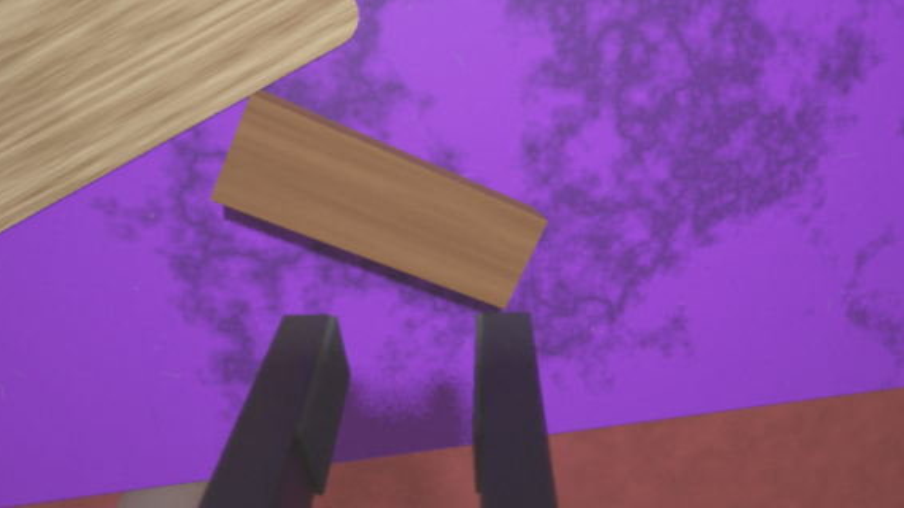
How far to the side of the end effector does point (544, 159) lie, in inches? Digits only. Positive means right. 1.3
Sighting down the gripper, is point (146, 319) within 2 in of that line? Nope.
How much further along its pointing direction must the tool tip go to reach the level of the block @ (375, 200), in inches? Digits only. 3.4
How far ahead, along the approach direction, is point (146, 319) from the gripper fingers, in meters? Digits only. 0.076
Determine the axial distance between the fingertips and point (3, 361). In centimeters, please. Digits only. 6.4
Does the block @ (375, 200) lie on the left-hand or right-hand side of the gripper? left
